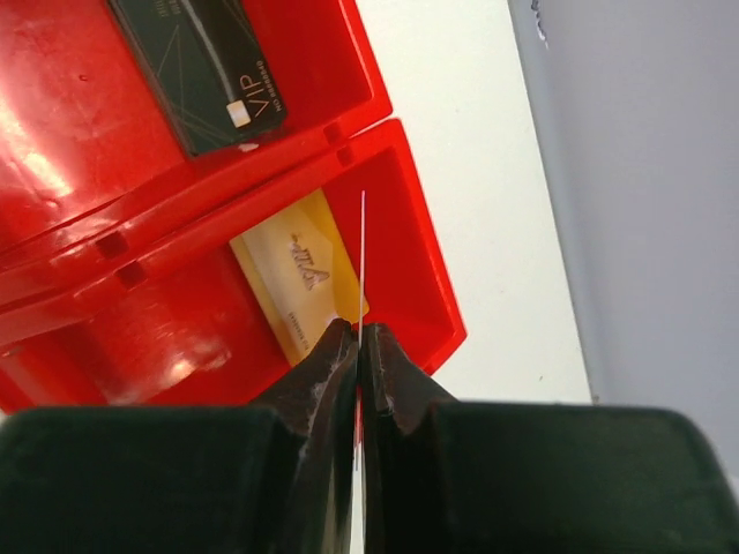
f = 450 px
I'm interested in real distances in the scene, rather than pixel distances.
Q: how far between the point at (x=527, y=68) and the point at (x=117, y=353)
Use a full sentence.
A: The estimated distance from the point at (x=117, y=353) to the point at (x=527, y=68) is 35.3 centimeters.
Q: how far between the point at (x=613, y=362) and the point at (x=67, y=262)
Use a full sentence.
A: The estimated distance from the point at (x=67, y=262) to the point at (x=613, y=362) is 52.5 centimeters.
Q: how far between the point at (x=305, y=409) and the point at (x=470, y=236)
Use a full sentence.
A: The estimated distance from the point at (x=470, y=236) to the point at (x=305, y=409) is 29.2 centimeters.
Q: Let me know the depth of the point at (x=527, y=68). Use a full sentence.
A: From the lens, the point at (x=527, y=68) is about 36.7 centimeters away.
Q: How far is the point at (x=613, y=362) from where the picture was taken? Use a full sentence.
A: Relative to the camera, the point at (x=613, y=362) sits at a depth of 50.2 centimeters.
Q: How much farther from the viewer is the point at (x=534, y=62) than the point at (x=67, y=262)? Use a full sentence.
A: Along the optical axis, the point at (x=534, y=62) is offset behind the point at (x=67, y=262) by 24.6 centimeters.
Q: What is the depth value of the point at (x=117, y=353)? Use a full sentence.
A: Seen from the camera, the point at (x=117, y=353) lies at a depth of 20.0 centimeters.
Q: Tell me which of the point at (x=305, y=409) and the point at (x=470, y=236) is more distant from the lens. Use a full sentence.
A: As for the point at (x=305, y=409) and the point at (x=470, y=236), the farther away is the point at (x=470, y=236).
